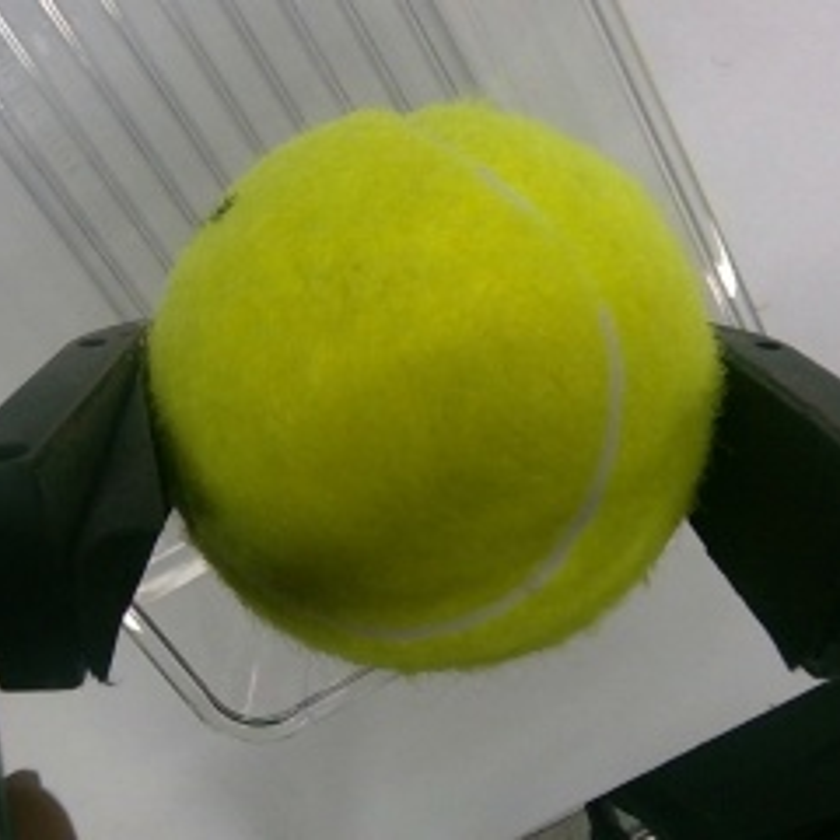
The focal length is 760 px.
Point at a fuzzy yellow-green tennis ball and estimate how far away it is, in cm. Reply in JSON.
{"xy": [432, 341], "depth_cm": 5.9}
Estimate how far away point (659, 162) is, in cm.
16.8
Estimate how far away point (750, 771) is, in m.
0.30
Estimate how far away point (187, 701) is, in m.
0.20
